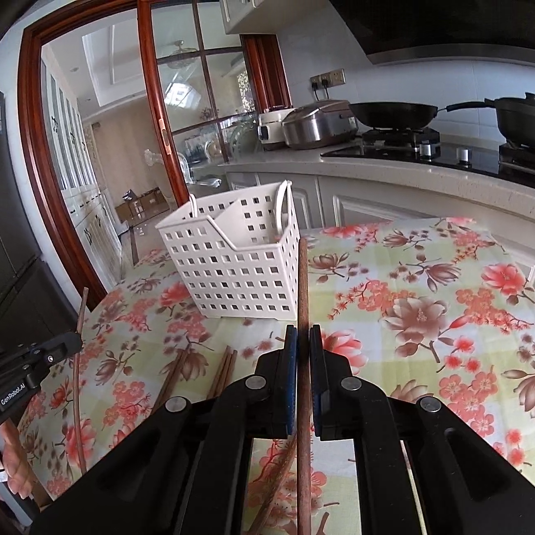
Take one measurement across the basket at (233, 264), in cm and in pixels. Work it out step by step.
Actual size ≈ 16.3 cm
Edges: (222, 192), (240, 317)
Size in pixels = √((240 − 222)² + (317 − 192)²) = 126 px
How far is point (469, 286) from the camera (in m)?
0.291
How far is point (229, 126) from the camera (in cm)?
138.8
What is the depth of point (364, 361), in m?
0.240
